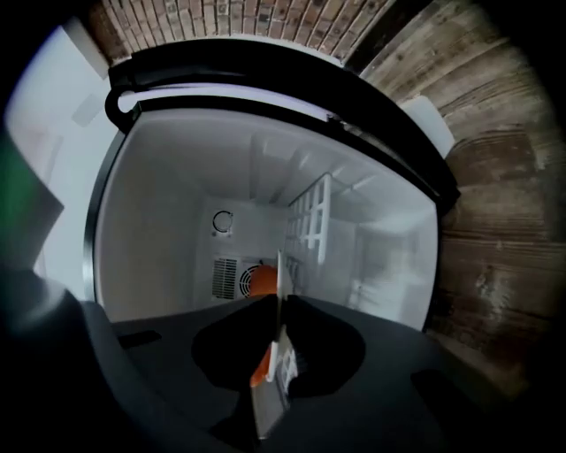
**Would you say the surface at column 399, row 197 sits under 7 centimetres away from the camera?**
No.

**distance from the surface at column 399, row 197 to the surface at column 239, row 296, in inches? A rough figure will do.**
14 inches.

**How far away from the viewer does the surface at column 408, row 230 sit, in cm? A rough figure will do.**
20 centimetres.

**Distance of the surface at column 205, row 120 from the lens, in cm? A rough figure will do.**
9 centimetres.

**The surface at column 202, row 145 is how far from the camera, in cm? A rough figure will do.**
12 centimetres.

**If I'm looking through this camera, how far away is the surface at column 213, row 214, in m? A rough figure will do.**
0.27 metres.

